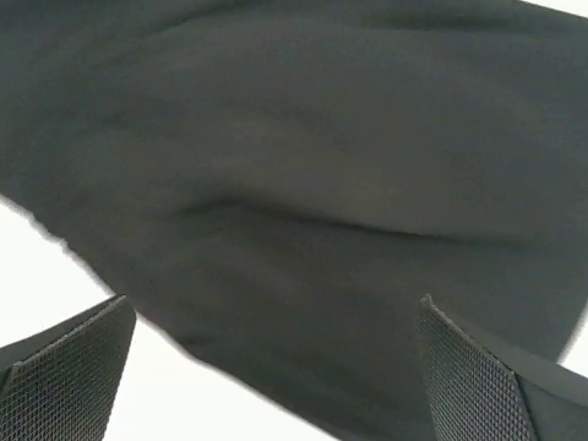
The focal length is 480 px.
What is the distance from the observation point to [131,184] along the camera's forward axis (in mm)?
323

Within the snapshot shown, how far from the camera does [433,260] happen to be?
0.286m

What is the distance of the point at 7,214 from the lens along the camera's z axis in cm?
35.4

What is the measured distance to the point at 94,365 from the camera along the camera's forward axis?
118 millimetres

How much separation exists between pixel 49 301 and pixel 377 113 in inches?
10.73

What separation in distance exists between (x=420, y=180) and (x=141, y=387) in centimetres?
24.5

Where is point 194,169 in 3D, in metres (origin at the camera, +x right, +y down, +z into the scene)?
(-0.064, -0.032, 0.310)

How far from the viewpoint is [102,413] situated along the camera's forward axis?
123mm

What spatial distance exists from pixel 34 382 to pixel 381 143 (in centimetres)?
23.1

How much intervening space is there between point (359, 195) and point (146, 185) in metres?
0.141

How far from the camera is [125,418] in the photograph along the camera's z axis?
0.351m

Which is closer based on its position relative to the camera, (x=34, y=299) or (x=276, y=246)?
(x=276, y=246)

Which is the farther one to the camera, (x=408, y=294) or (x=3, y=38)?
(x=3, y=38)

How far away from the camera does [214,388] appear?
1.090 feet

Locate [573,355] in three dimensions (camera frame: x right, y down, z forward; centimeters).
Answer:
(16.6, 8.0, 27.8)

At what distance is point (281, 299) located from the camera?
30.9 centimetres

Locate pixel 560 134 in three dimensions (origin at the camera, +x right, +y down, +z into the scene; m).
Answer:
(0.146, -0.047, 0.264)

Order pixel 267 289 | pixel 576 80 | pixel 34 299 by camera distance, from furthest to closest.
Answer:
pixel 34 299 > pixel 267 289 > pixel 576 80

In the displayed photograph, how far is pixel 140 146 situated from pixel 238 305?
12.3 centimetres

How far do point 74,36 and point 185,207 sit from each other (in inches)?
5.40

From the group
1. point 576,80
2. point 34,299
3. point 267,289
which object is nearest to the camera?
point 576,80

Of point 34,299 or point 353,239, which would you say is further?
point 34,299

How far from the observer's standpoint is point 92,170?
1.084 feet
